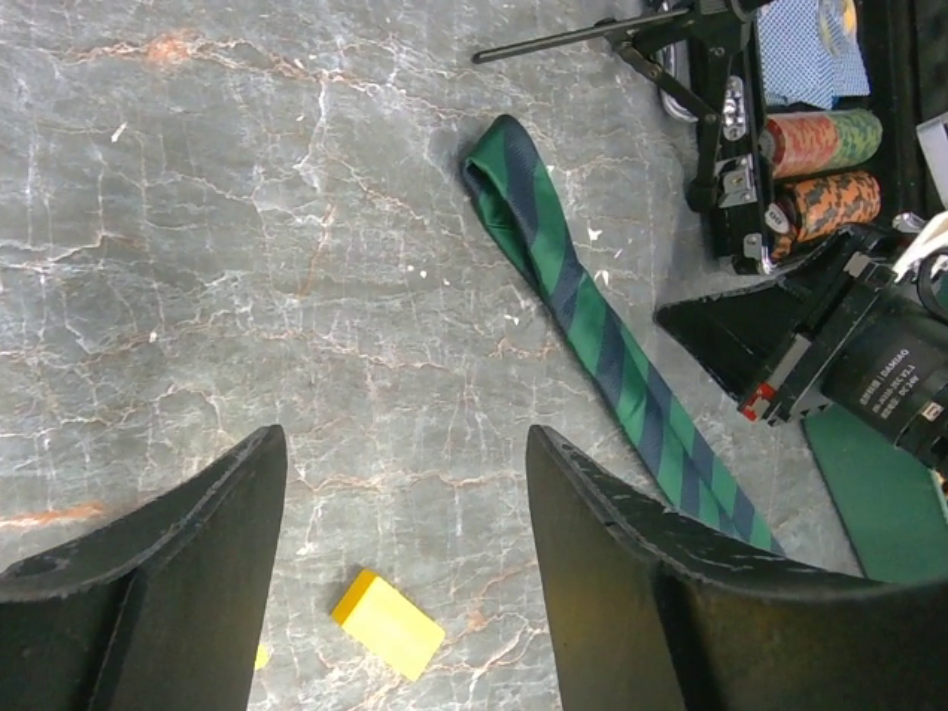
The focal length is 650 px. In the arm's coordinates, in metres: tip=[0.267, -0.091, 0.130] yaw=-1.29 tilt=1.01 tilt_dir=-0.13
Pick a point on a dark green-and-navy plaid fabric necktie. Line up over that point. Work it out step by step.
Dark green-and-navy plaid fabric necktie: at (503, 172)
Where the gripper would land: (238, 408)
Gap right in the image ≈ 0.112 m
Gap up in the image ≈ 0.103 m
Image right, in the arm's axes = (cos(yaw), sin(yaw)) = (cos(-1.29), sin(-1.29)) = (0.277, -0.961)
Image up, in the arm's axes = (-sin(yaw), cos(yaw)) = (0.961, 0.277)
Move = gap right × image right + gap up × image up = 0.112 × (0.277, -0.961) + 0.103 × (0.961, 0.277) = (0.130, -0.079) m
New position = tip + move = (0.267, -0.091) + (0.130, -0.079) = (0.397, -0.170) m
Distance to move = √(0.130² + (-0.079)²) = 0.152 m
Lined up already (within 0.02 m)? 0.152 ≥ 0.02, so no
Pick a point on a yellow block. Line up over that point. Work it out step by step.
Yellow block: at (383, 622)
Where the gripper would land: (238, 408)
Gap right in the image ≈ 0.060 m
Gap up in the image ≈ -0.094 m
Image right, in the arm's axes = (cos(yaw), sin(yaw)) = (cos(-1.29), sin(-1.29)) = (0.277, -0.961)
Image up, in the arm's axes = (-sin(yaw), cos(yaw)) = (0.961, 0.277)
Move = gap right × image right + gap up × image up = 0.060 × (0.277, -0.961) + (-0.094) × (0.961, 0.277) = (-0.074, -0.084) m
New position = tip + move = (0.267, -0.091) + (-0.074, -0.084) = (0.193, -0.175) m
Distance to move = √((-0.074)² + (-0.084)²) = 0.112 m
Lined up already (within 0.02 m)? 0.112 ≥ 0.02, so no
